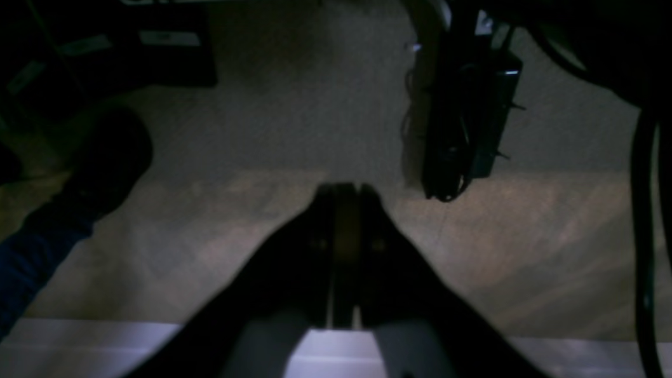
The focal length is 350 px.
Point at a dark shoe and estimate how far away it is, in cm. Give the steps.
Position in the image: (118, 151)
Edge pixels: (86, 205), (139, 118)
Size in the image = √((139 - 86)² + (205 - 118)²) = 102 px
Real size ≈ 17.1 cm
Depth = focal length × real size / size in the image = 350 × 17.1 / 102 = 58.7 cm
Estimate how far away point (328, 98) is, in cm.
55.7
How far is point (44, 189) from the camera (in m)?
0.699
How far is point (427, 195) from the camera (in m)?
0.629
